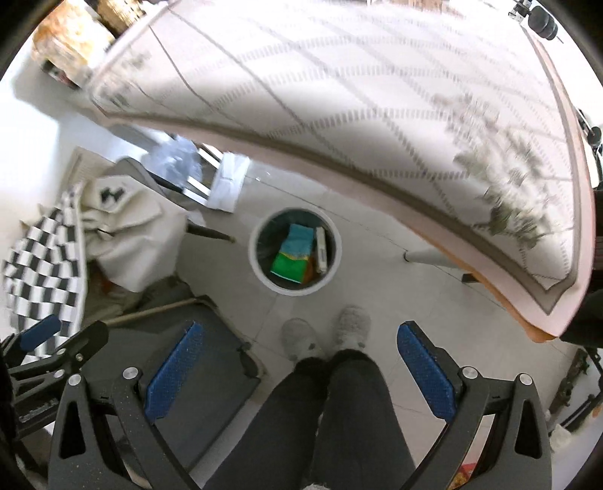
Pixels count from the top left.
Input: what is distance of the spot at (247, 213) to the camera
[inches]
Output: The depth is 36.6 in.
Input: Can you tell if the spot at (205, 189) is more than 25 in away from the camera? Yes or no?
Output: yes
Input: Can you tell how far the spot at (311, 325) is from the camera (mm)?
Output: Maybe 871 mm.
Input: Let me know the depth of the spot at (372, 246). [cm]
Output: 85.4 cm from the camera.
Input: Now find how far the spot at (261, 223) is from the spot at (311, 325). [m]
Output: approx 0.450 m
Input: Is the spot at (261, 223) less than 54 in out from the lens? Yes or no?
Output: yes
